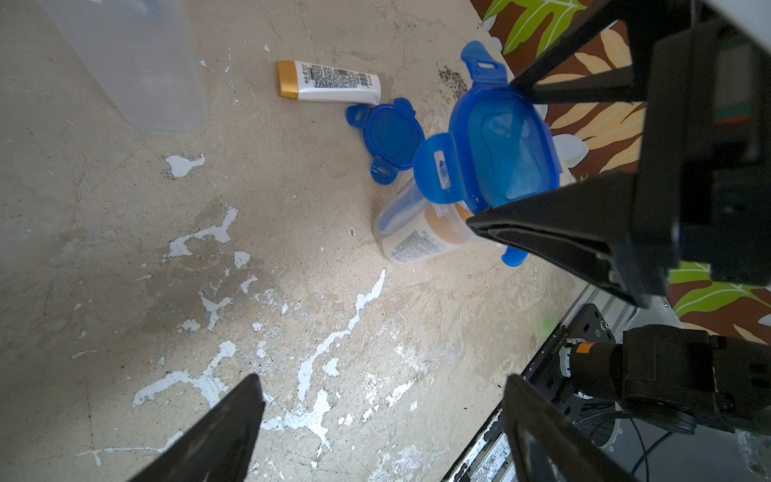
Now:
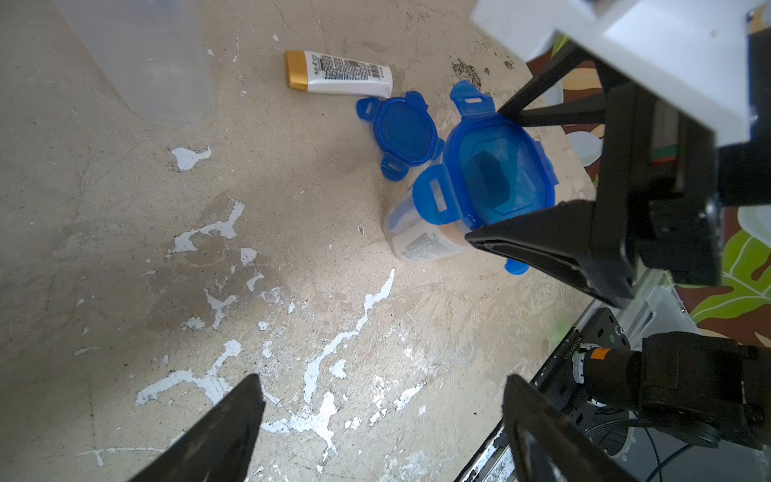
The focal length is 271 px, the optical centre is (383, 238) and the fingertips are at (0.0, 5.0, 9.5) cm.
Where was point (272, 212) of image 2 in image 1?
[264, 216]
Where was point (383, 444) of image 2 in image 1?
[376, 440]
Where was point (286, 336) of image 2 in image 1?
[279, 336]
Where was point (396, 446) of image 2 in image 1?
[388, 441]
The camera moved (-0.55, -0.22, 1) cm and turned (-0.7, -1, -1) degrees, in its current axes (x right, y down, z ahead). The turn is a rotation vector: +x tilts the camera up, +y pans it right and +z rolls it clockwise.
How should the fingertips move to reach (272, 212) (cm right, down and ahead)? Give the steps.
Match in image 1: (264, 216)
Lens distortion: small
Without the rotation = (264, 216) rotated by (0.7, 1, 1) degrees = (270, 211)
Shift in x = 270 - 272 = -2 px, too small to triangulate
Depth by eye ≈ 26.0 cm
Right of the camera ≈ -10.7 cm
Down from the camera ≈ -2.3 cm
Offset = (right, down, depth) - fingertips = (-10.7, -2.3, 26.0) - (0.0, 5.0, 9.5) = (-10.7, -7.3, 16.5) cm
If I closed now, would that point be between the fingertips? no
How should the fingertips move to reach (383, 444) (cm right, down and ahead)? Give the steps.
Match in image 1: (376, 440)
Lens distortion: small
Without the rotation = (376, 440) rotated by (0.7, 1, 1) degrees = (377, 435)
Shift in y = 435 - 444 = -9 px, too small to triangulate
Depth by eye ≈ 25.2 cm
Right of the camera ≈ 0.0 cm
Down from the camera ≈ 18.0 cm
Offset = (right, down, depth) - fingertips = (0.0, 18.0, 25.2) - (0.0, 5.0, 9.5) = (0.0, 13.0, 15.7) cm
If I closed now, would that point be between the fingertips? no
